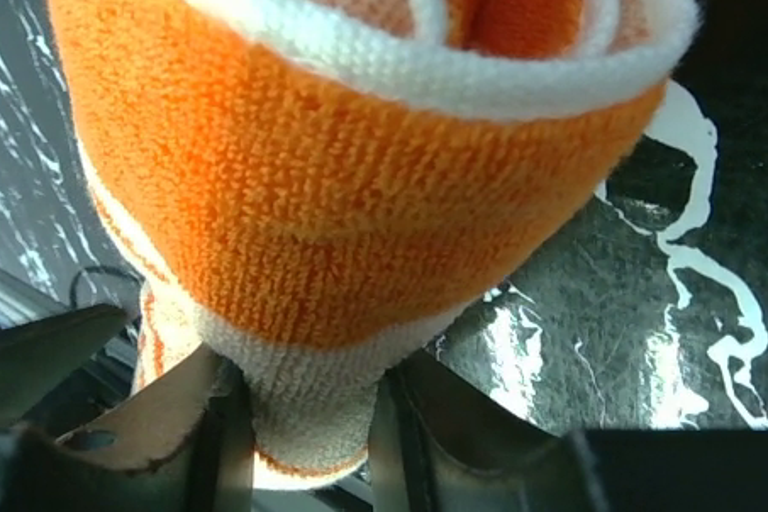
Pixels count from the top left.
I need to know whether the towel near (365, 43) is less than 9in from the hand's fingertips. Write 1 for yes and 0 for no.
1
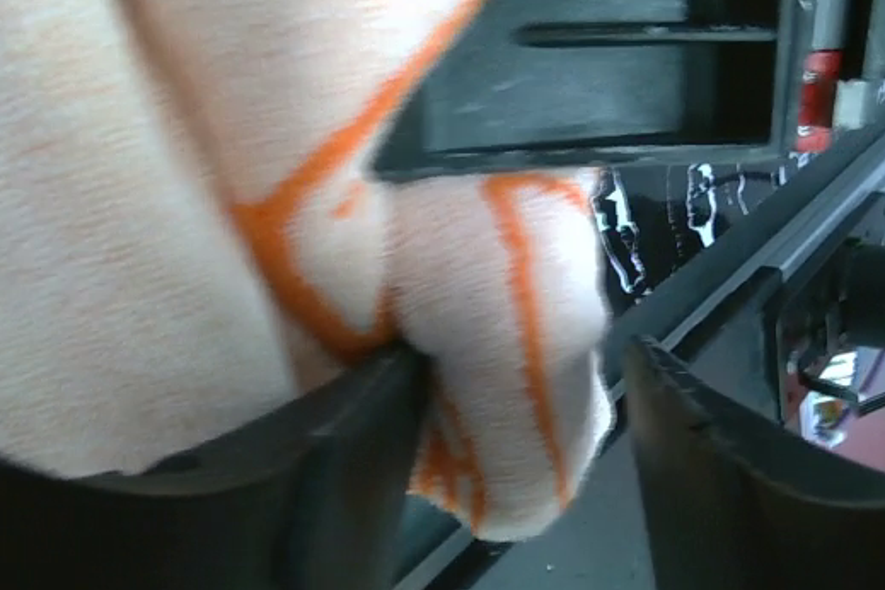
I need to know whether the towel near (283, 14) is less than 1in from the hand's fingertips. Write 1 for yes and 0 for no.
0
